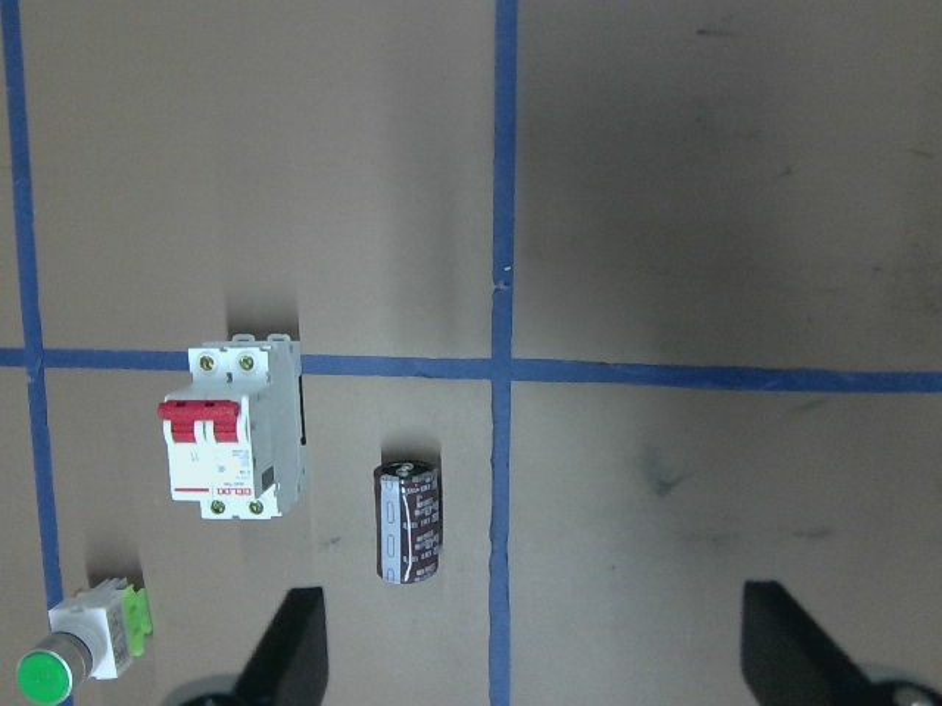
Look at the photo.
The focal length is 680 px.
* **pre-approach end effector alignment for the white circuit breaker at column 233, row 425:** 111 millimetres left, 16 millimetres up
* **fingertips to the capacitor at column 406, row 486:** 161 millimetres
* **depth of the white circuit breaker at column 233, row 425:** 277 millimetres
